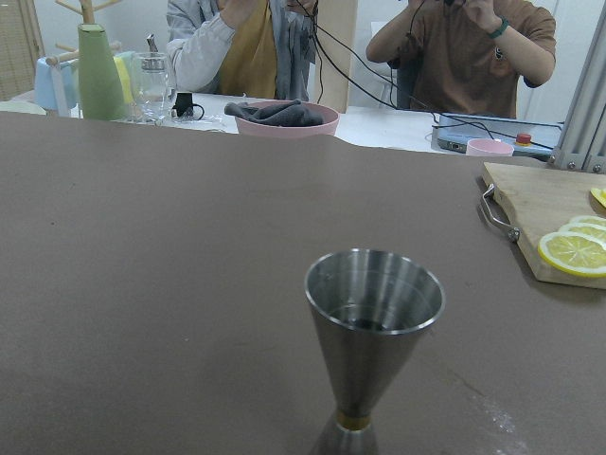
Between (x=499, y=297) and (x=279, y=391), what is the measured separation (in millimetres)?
192

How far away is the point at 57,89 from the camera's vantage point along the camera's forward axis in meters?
0.810

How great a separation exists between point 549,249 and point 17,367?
0.389 meters

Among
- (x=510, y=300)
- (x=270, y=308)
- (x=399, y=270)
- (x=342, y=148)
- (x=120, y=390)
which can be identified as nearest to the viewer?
(x=399, y=270)

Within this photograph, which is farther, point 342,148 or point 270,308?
point 342,148

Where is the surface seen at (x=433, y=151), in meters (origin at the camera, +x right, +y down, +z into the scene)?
(0.284, -0.173, 0.966)

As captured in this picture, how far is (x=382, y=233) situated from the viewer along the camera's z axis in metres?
0.419

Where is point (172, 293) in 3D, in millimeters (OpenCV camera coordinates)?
(-96, 47, 325)

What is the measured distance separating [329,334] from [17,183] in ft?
1.555

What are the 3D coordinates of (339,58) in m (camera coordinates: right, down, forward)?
(0.095, -0.452, 1.160)

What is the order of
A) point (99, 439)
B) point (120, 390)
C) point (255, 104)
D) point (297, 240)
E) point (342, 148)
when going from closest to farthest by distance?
point (99, 439) → point (120, 390) → point (297, 240) → point (342, 148) → point (255, 104)

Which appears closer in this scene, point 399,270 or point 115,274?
point 399,270

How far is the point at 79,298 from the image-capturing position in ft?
1.034

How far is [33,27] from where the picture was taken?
176.7 centimetres

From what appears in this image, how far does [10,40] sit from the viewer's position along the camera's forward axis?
5.517ft

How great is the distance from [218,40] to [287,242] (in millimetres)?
1065

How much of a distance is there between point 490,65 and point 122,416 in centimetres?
147.8

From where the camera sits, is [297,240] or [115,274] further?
[297,240]

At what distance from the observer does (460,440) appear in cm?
23.0

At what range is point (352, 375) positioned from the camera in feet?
0.491

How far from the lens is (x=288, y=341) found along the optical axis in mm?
287

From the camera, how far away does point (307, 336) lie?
29.3 cm

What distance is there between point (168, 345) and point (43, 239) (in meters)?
0.186
